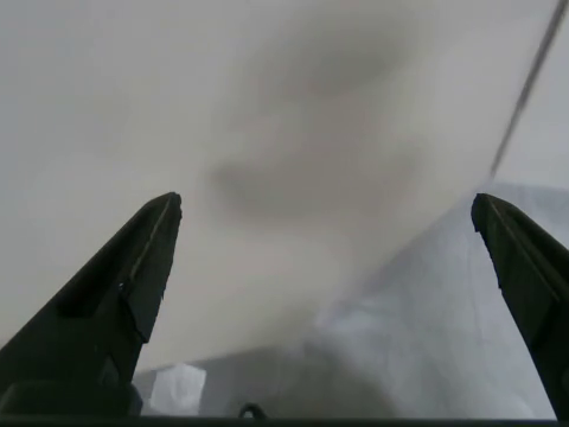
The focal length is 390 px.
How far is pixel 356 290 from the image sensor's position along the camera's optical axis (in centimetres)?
67.2

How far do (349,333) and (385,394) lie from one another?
0.366 ft

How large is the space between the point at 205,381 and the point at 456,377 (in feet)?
1.498

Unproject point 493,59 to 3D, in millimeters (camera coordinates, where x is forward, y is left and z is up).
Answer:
(260, -145, 107)

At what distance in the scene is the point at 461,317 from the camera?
1.993 feet

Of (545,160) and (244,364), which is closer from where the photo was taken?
(545,160)

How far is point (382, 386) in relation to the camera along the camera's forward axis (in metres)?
0.632

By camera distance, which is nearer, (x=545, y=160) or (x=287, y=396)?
(x=545, y=160)

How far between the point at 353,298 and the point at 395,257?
10.1cm

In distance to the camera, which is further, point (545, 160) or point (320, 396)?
point (320, 396)

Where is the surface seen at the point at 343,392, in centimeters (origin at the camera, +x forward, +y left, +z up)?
(65.4, -10.1, -30.5)

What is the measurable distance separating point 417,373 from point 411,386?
0.91 inches

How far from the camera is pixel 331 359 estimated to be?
669 mm

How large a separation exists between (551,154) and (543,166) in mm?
38

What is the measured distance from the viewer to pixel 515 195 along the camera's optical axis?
58.9 centimetres

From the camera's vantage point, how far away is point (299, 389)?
26.78 inches

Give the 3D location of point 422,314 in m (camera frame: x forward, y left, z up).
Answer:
(0.629, -0.229, -0.168)

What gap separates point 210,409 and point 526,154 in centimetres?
67.8

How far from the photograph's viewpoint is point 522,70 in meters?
0.264

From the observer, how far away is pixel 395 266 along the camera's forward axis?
25.34 inches

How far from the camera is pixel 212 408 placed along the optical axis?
0.733m
